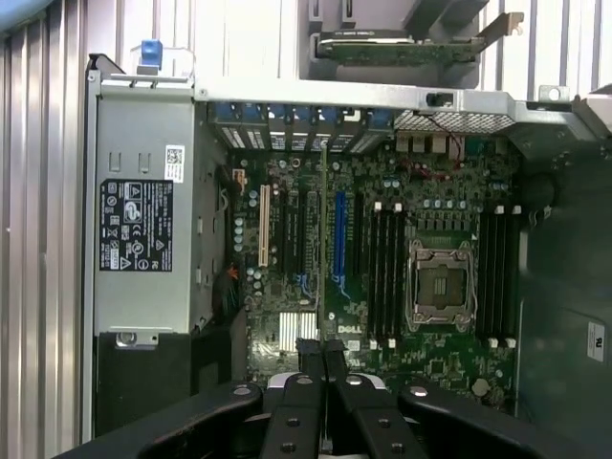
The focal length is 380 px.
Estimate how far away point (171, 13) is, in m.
0.414
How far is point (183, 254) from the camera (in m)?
0.265
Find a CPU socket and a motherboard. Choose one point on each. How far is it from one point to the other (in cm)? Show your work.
CPU socket: pixel (441, 273), depth ≈ 42.1 cm
Motherboard: pixel (377, 249), depth ≈ 41.9 cm
Gap across the image ≈ 7.7 cm
Depth gap = 42.1 - 41.9 = 0.2 cm
Total distance = sqrt(gap across the image^2 + depth gap^2) = sqrt(7.7^2 + 0.2^2) = 7.7 cm
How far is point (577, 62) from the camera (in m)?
0.442
